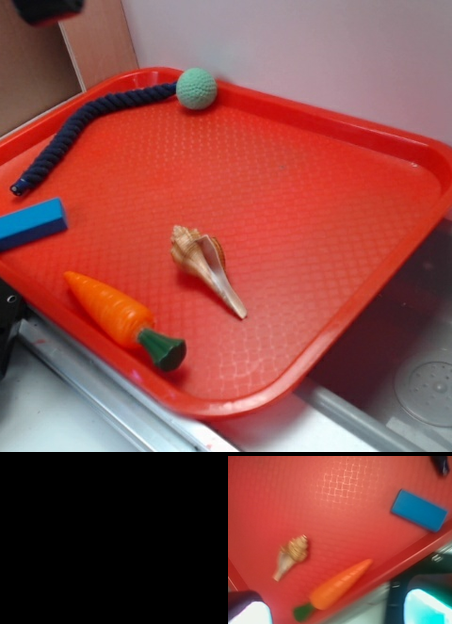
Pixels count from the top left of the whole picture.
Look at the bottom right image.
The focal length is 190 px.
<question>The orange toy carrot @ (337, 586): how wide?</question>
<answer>about 27 millimetres</answer>
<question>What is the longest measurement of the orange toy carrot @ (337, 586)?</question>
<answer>about 127 millimetres</answer>
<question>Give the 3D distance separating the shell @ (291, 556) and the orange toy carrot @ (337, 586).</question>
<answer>about 68 millimetres</answer>
